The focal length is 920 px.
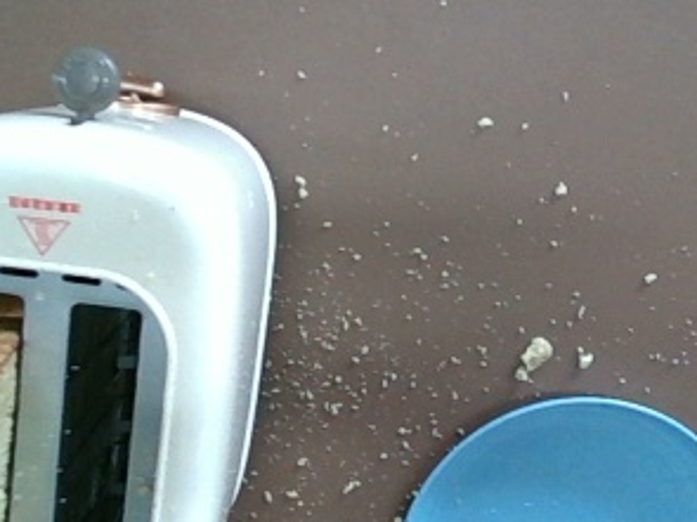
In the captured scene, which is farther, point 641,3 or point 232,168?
point 641,3

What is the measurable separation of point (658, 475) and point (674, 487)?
0.012 meters

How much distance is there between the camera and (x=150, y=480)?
0.336 meters

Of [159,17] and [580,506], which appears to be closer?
[159,17]

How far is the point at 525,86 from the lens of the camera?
0.471m

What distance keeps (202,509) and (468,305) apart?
0.202 meters

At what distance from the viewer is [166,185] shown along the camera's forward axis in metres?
0.318

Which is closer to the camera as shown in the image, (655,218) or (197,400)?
(197,400)

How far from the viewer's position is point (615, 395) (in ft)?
1.649

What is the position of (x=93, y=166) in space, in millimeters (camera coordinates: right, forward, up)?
(-86, 316, 32)

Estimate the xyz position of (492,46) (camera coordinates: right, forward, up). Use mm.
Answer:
(75, 467, 111)

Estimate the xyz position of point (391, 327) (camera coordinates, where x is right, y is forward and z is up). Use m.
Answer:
(0.023, 0.494, -0.035)

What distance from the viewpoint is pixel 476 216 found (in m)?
0.483

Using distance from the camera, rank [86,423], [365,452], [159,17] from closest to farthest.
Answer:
[86,423], [159,17], [365,452]

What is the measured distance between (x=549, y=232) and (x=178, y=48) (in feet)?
0.706

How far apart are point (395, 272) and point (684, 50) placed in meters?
0.192

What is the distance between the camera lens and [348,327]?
49.4 centimetres

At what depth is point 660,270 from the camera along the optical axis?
1.608 ft

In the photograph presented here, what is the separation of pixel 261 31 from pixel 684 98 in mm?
224

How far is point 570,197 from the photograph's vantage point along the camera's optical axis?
482mm

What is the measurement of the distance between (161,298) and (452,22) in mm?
229

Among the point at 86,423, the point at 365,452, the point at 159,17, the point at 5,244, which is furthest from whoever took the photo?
the point at 365,452

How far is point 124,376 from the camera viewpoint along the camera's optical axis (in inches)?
15.74
